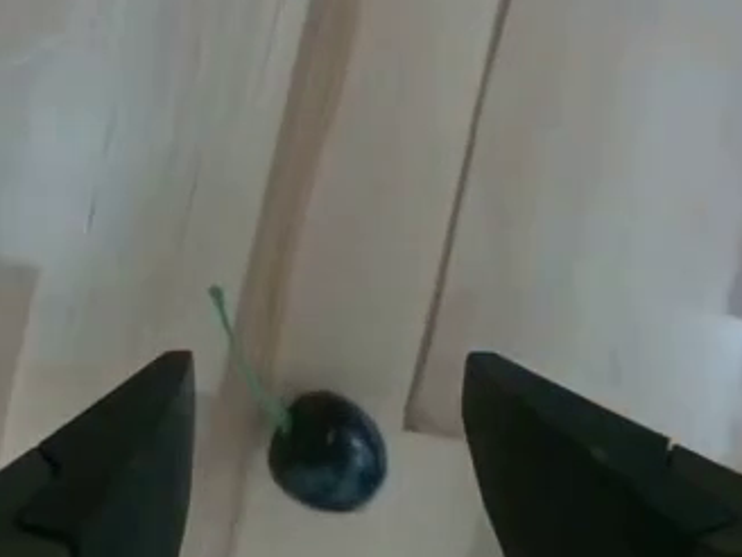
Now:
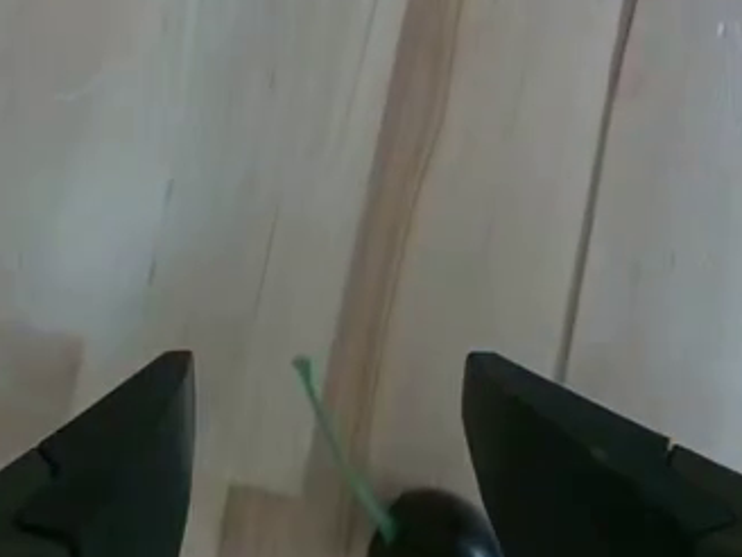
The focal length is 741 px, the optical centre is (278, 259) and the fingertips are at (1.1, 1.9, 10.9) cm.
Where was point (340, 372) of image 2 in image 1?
[251, 301]
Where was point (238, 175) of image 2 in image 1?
[166, 130]
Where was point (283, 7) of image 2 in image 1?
out of view
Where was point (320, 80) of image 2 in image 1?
[238, 46]
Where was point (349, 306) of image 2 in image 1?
[259, 245]
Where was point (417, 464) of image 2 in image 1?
[313, 374]
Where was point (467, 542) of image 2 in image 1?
[348, 431]
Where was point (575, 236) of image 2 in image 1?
[454, 185]
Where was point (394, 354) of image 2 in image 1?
[297, 286]
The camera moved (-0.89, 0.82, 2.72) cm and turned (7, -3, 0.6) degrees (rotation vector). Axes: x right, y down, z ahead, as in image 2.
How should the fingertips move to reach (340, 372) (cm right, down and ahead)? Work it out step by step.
Same point in image 1: (251, 301)
Lens distortion: small
With the camera's turn undone = (251, 301) rotated by (-7, 3, -0.6) degrees = (291, 393)
Disparity in x = 291 − 340 = -49 px
Pixels from centre = 291 − 278 = 13 px
Depth = (focal length × move right − pixels from centre × move ahead) / disparity = (741 × (-0.89) − 13 × 2.72) / (-49) = (-659.49 − 35.36) / (-49) = -694.85 / (-49) = 14.2 cm
Right of the camera = (x − centre x) × depth / focal length = (340 − 278) × 14.2 / 741 = 1.2 cm
Down from the camera = (y − centre y) × depth / focal length = (372 − 259) × 14.2 / 741 = 2.2 cm
Offset = (right, down, depth) − fingertips = (1.2, 2.2, 14.2) − (1.1, 1.9, 10.9) = (0.1, 0.3, 3.3) cm
Is that point where the fingertips would close? no
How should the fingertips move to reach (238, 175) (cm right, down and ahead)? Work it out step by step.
Same point in image 1: (166, 130)
Lens distortion: small
With the camera's turn undone = (166, 130) rotated by (-7, 3, -0.6) degrees = (206, 223)
Disparity in y = 223 − 175 = 48 px
Pixels from centre = 223 − 259 = -36 px
Depth = (focal length × move down − pixels from centre × move ahead) / disparity = (741 × 0.82 − (-36) × 2.72) / 48 = (607.62 − (-97.92)) / 48 = 705.54 / 48 = 14.7 cm
Right of the camera = (x − centre x) × depth / focal length = (238 − 278) × 14.7 / 741 = -0.8 cm
Down from the camera = (y − centre y) × depth / focal length = (175 − 259) × 14.7 / 741 = -1.7 cm
Offset = (right, down, depth) − fingertips = (-0.8, -1.7, 14.7) − (1.1, 1.9, 10.9) = (-1.9, -3.6, 3.8) cm
Is that point where the fingertips would close? no
